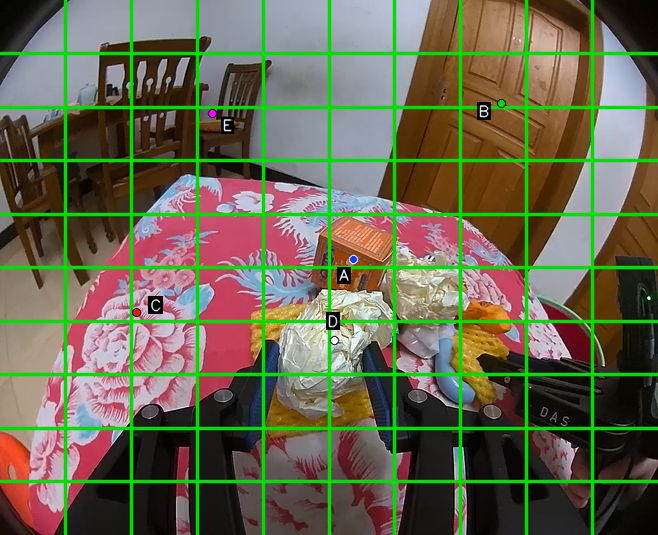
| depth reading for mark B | 88.4cm. |
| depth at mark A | 16.9cm. |
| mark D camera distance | 10.6cm. |
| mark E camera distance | 154.0cm. |
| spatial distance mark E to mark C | 205.6cm. |
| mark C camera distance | 16.3cm. |
